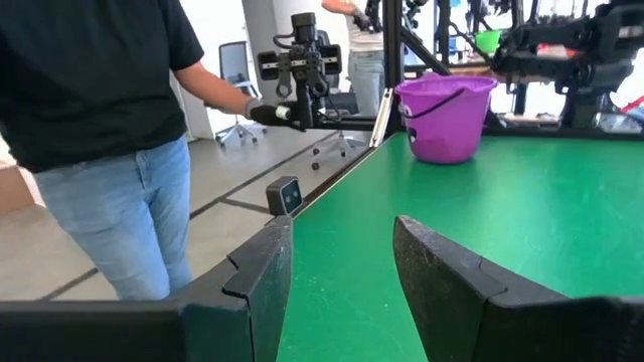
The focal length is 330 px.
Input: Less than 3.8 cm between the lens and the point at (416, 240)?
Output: No.
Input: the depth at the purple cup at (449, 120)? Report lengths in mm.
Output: About 520 mm.
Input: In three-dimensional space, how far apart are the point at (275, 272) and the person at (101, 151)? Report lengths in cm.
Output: About 67.7 cm.
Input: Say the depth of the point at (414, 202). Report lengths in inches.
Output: About 18.1 in.
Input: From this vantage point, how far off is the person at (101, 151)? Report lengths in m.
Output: About 0.614 m.
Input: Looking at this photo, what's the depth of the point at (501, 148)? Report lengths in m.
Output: About 0.615 m.
